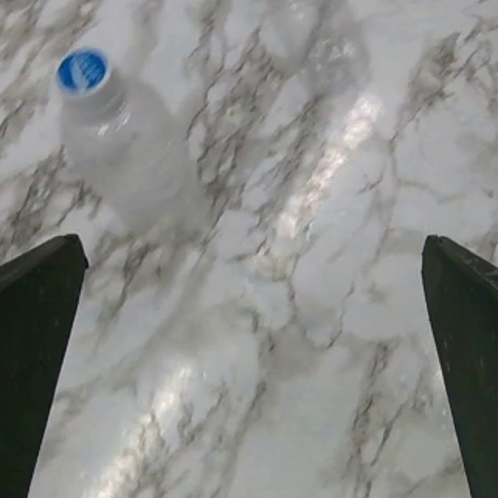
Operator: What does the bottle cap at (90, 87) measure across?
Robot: Around 2.7 centimeters
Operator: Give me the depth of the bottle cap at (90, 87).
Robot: Around 28.8 centimeters
